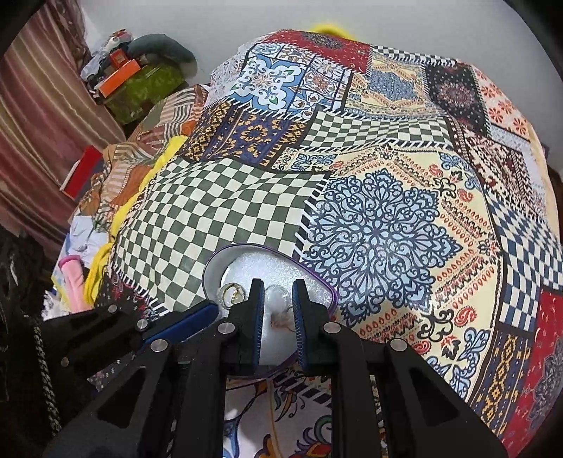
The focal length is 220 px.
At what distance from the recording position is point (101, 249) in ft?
1.465

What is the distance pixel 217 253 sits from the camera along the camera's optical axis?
6.53 inches

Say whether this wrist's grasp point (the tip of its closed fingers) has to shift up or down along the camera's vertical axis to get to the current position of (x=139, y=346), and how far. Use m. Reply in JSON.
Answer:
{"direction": "down", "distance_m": 0.027}

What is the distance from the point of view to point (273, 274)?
6.16 inches

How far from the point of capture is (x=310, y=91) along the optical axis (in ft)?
1.005

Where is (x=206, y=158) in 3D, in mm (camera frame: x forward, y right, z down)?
(293, -99, -108)

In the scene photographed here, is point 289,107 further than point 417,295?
Yes

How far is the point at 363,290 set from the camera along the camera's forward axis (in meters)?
0.148

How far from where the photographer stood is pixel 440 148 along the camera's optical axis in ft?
0.557

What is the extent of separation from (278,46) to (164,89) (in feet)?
3.963

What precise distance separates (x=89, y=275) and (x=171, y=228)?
0.437 m

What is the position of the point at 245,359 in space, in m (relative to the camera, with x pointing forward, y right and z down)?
(0.067, -0.010, 0.044)

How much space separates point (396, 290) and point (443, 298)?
3.7 centimetres

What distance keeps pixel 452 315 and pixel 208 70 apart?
66.26 inches

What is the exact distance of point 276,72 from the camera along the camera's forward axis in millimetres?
321

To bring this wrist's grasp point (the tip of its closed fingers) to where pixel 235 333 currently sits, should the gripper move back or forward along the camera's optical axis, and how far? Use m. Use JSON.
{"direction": "back", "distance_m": 0.054}

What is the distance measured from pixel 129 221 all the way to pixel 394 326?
33.5cm

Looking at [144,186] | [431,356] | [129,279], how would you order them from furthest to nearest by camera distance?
1. [144,186]
2. [129,279]
3. [431,356]

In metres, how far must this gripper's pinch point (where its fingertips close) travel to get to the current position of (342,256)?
0.064

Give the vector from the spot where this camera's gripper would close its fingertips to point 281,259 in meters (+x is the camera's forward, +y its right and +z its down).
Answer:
(0.028, 0.004, -0.017)

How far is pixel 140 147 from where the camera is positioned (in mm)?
690

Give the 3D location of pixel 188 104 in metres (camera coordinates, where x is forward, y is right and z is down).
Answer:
(0.709, -0.343, -0.511)

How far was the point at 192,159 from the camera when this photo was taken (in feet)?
0.977

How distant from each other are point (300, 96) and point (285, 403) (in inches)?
15.72

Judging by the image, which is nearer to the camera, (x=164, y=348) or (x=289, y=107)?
(x=164, y=348)

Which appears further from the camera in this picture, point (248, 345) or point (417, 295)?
point (417, 295)

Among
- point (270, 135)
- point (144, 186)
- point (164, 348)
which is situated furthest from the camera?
point (144, 186)
